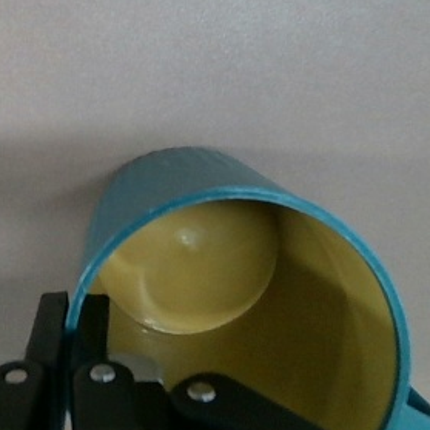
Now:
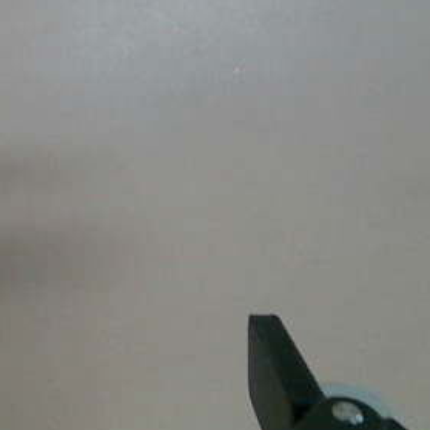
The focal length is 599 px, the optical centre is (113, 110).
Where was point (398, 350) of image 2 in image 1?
out of view
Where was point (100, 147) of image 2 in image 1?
[127, 77]
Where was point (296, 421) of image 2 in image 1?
on the gripper
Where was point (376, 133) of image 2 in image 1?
out of view
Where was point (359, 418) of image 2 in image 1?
on the gripper
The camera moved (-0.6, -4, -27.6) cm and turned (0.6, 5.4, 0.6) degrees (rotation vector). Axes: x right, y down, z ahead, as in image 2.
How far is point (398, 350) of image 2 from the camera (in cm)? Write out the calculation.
In image 1: out of view, so can't triangulate
Depth by eye ≈ 52.7 cm
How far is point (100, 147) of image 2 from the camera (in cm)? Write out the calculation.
In image 1: (127, 77)
Lens distortion: small
Corrected for the turn = (127, 77) rotated by (-0.6, -5.4, -0.6) degrees = (70, 83)
Parallax in y = 83 - 147 = -64 px
Pixels from centre = 83 - 110 = -27 px
Depth = (focal length * move down - pixels from centre * move ahead) / parallax = (599 * (-4) - (-27) * (-27.6)) / (-64) = (-2396 - 745.2) / (-64) = -3141.2 / (-64) = 49.1 cm
